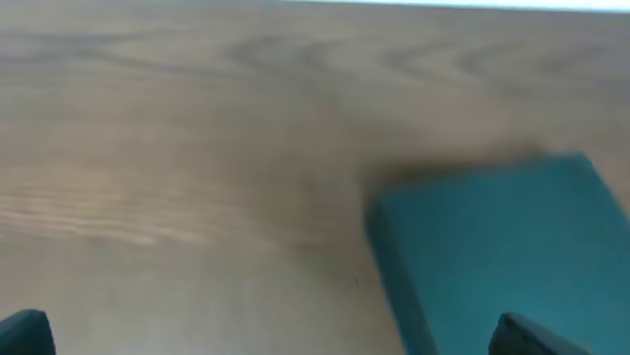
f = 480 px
Input: Nearer to camera: the surface at [453, 238], or the table near [88, 123]?
Output: the surface at [453, 238]
Input: whether the surface at [356, 277] is farther from the viewer than the surface at [27, 0]
True or false?
Output: false
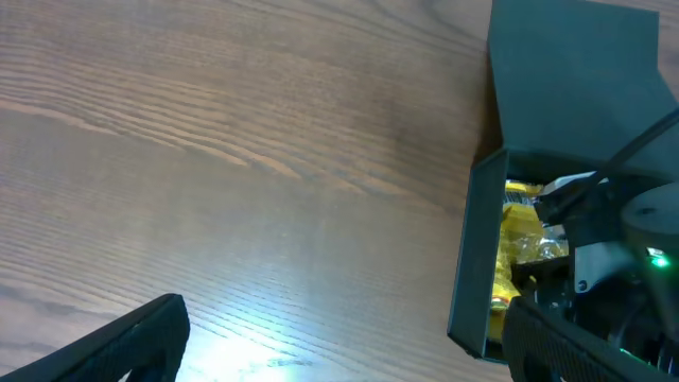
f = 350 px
Input: Nearer to camera: the surface at [435, 30], or the box near [473, 255]?
Output: the box near [473, 255]
Input: whether the surface at [158, 354] is farther from the viewer than the surface at [402, 190]
True or false?
Output: false
